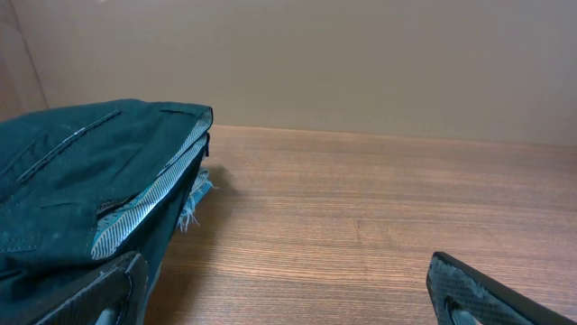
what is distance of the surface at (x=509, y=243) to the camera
35cm.
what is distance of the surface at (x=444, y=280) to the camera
9cm.
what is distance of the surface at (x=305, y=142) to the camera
57cm.
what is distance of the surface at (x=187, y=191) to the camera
30cm.
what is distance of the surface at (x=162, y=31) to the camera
54cm.
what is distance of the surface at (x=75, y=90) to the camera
61cm.
